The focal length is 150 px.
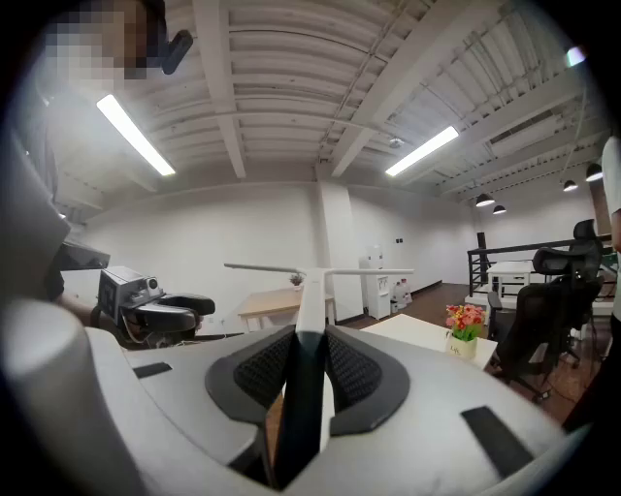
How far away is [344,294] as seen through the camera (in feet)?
7.967

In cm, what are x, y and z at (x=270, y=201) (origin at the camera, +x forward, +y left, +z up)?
(243.5, 71.6, 81.4)

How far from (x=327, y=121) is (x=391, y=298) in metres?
3.449

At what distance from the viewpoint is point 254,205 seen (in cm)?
236.2

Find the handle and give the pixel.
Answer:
(309, 329)

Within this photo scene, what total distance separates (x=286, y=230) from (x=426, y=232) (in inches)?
147.95

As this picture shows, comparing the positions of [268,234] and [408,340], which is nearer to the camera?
[408,340]

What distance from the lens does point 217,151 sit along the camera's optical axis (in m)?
1.822

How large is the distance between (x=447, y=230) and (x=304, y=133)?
16.778 ft

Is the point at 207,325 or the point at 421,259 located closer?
the point at 207,325

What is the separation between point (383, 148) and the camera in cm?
225.1

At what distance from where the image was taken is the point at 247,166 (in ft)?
7.595

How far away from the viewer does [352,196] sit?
2880 mm

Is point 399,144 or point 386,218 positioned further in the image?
point 386,218

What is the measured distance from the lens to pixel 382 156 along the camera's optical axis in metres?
2.492

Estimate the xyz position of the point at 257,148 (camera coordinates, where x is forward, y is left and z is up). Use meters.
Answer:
(1.988, 0.852, 1.572)

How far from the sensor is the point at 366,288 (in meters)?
2.792

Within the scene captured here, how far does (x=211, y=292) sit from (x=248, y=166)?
7.473ft
